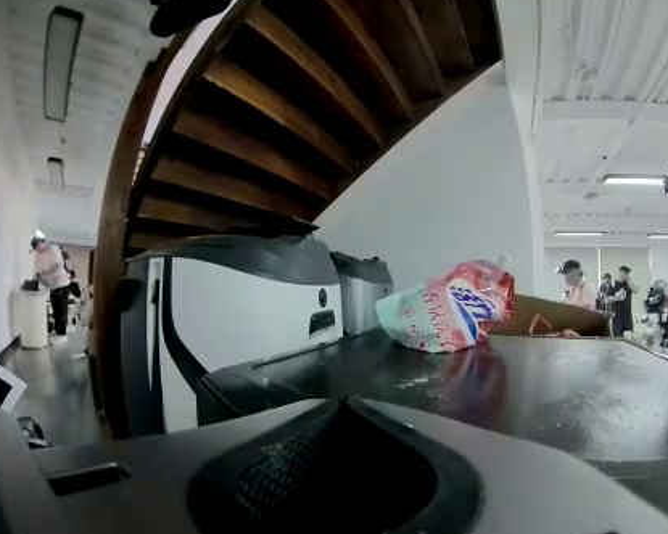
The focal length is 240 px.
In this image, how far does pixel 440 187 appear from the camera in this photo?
62.96 inches

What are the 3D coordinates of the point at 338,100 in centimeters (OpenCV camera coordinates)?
(2.1, -98.5, 128.0)

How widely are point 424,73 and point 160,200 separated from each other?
76.77 inches

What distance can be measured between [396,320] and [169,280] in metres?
0.550

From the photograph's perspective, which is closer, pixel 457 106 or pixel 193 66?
pixel 193 66

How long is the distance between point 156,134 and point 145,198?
0.481 meters

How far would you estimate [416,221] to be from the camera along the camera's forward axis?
1691mm

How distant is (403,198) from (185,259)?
156.5 cm

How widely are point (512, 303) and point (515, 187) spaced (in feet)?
4.388

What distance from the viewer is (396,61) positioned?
1269 mm

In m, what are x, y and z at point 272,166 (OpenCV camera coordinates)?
(-0.405, -0.662, 1.522)

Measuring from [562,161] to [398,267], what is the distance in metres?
3.227

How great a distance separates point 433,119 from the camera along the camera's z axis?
161.3 centimetres

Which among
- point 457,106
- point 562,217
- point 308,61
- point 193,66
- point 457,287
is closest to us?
point 457,287

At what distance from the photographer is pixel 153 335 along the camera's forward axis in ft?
1.853

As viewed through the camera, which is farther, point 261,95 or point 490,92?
point 490,92

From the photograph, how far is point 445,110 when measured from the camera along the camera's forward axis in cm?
156.8

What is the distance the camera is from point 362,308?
1.225 meters

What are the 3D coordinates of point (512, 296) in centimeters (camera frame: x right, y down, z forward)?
(39.2, 6.5, 45.8)

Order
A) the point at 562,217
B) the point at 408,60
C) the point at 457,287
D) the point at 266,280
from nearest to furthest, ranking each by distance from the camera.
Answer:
the point at 457,287, the point at 266,280, the point at 408,60, the point at 562,217

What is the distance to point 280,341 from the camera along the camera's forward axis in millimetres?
535

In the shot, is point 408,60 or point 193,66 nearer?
point 193,66

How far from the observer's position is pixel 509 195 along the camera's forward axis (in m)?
1.361
